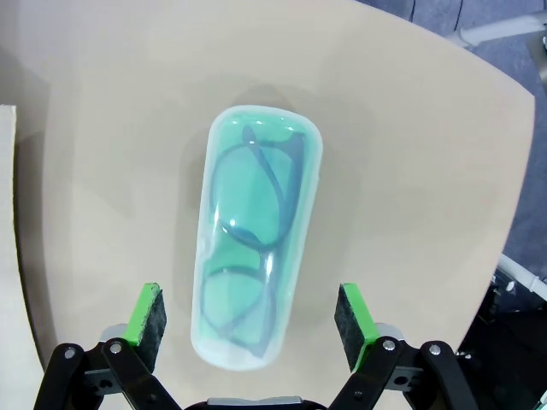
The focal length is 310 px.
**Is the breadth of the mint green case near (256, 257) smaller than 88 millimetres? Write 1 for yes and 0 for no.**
1

